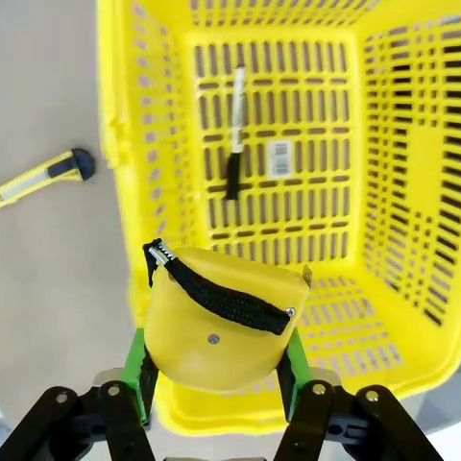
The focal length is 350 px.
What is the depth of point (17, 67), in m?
0.32
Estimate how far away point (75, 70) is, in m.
0.32
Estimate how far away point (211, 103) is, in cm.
33.6
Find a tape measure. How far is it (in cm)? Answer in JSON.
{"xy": [218, 331], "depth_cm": 11.7}
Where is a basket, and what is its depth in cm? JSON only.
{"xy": [109, 144], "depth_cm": 16.6}
